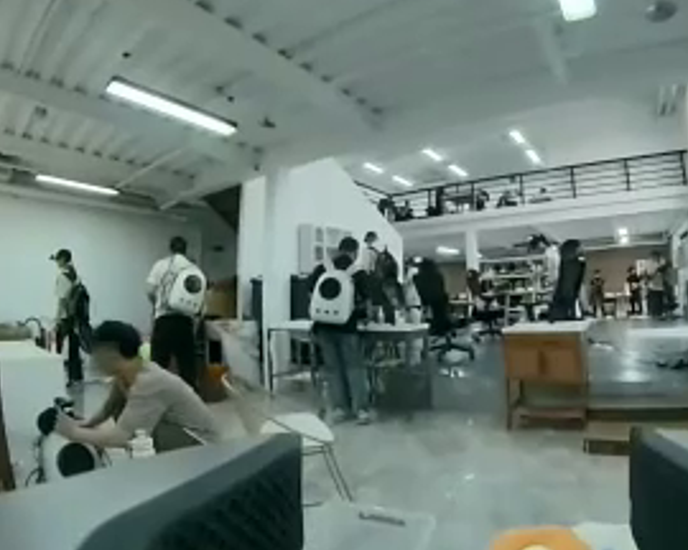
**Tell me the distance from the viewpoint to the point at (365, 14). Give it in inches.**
90 inches.

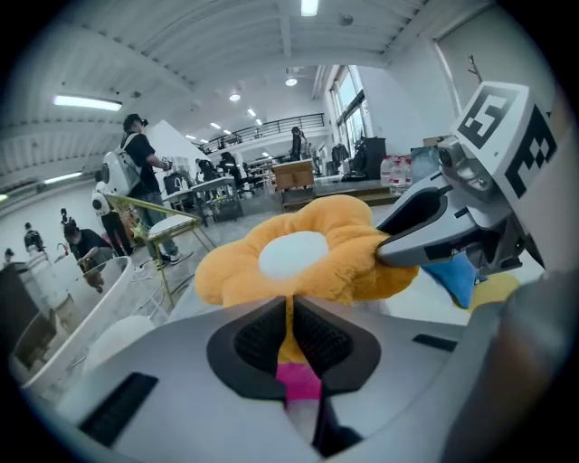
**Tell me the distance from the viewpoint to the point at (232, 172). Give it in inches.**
119 inches.

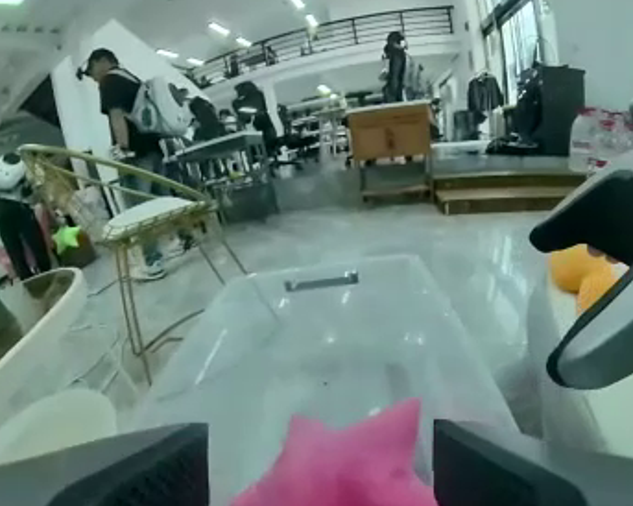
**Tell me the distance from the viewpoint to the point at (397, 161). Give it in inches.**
92 inches.

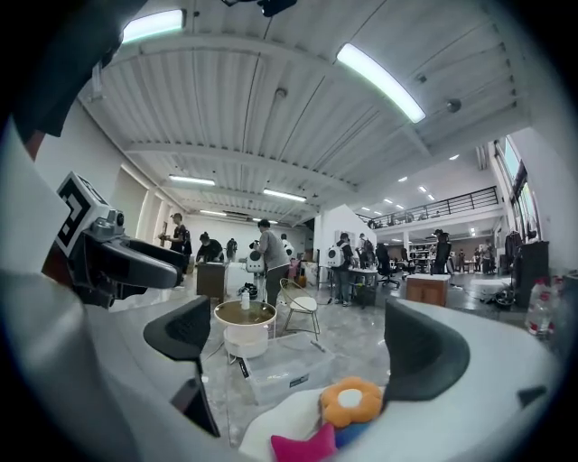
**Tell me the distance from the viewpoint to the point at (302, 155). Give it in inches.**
94 inches.

